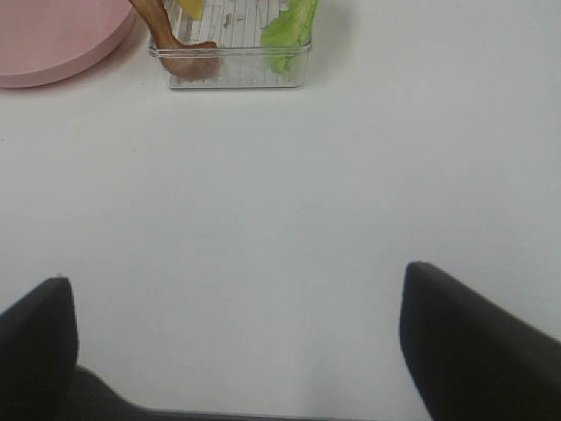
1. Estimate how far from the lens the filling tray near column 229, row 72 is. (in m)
About 0.425 metres from the camera.
